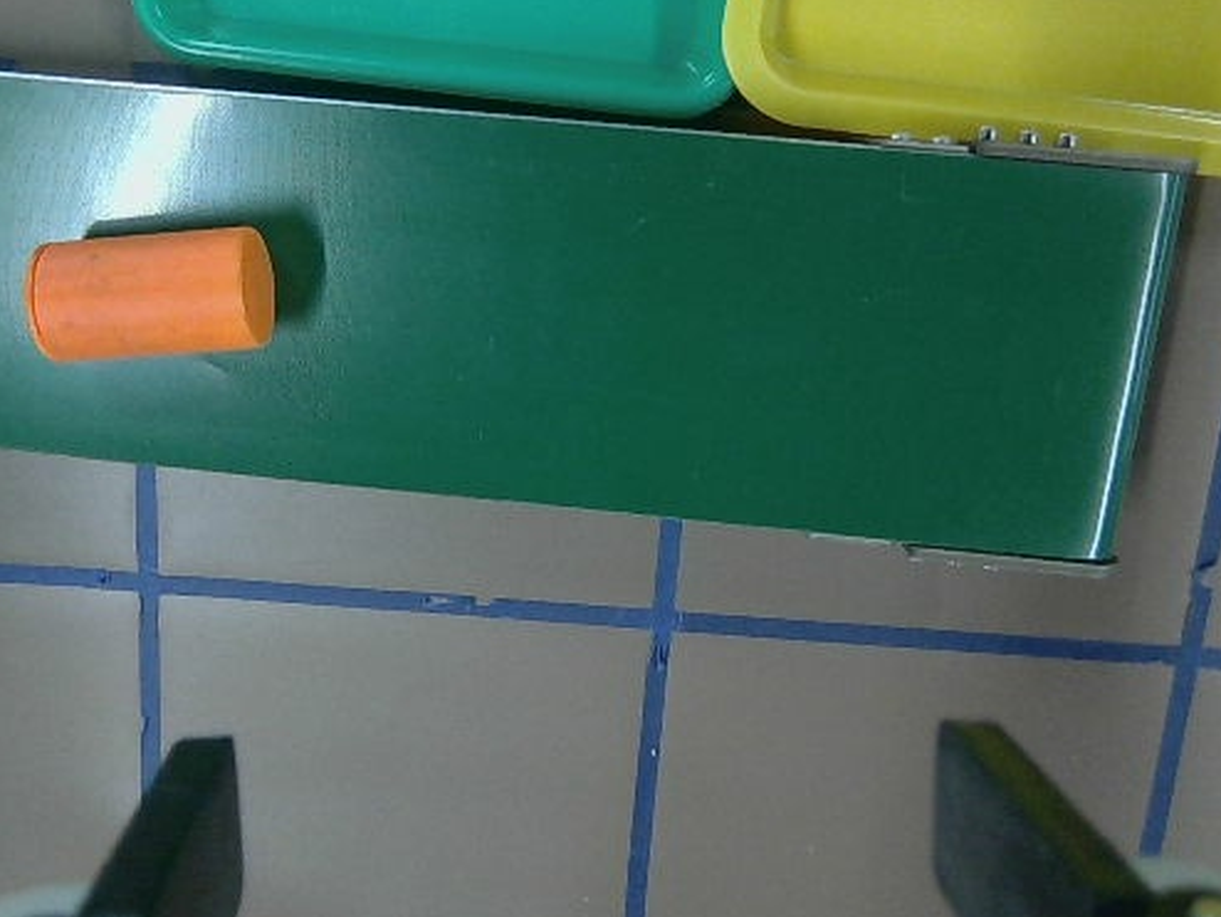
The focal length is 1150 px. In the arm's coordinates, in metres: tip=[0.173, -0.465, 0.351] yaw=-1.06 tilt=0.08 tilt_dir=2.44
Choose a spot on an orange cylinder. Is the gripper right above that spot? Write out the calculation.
Orange cylinder: at (189, 290)
Going straight down, the gripper lands at: (585, 387)
Error right in the image ≈ -0.143 m
Error up in the image ≈ 0.041 m
Image right, in the arm's axes = (cos(yaw), sin(yaw)) = (cos(-1.06), sin(-1.06)) = (0.489, -0.872)
Image up, in the arm's axes = (-sin(yaw), cos(yaw)) = (0.872, 0.489)
Move = error right × image right + error up × image up = -0.143 × (0.489, -0.872) + 0.041 × (0.872, 0.489) = (-0.034, 0.145) m
New position = tip + move = (0.173, -0.465) + (-0.034, 0.145) = (0.139, -0.320) m
Length of the move = √((-0.034)² + 0.145²) = 0.149 m
Lined up (within 0.02 m)? 0.149 ≥ 0.02, so no
